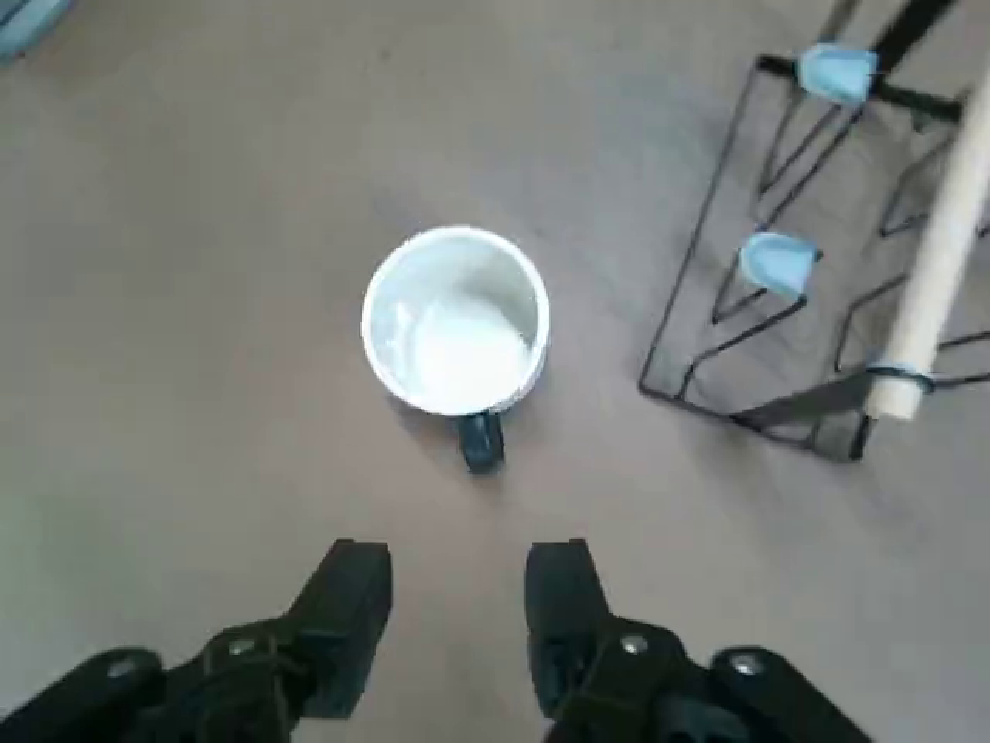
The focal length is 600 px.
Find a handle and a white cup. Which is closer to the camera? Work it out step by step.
Handle: at (483, 448), depth ~ 30.5 cm
White cup: at (455, 313), depth ~ 37.7 cm
Depths: 30.5 < 37.7
Closer: handle
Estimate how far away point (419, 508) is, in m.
0.37
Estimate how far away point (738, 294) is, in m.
0.37
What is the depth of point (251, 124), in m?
0.42
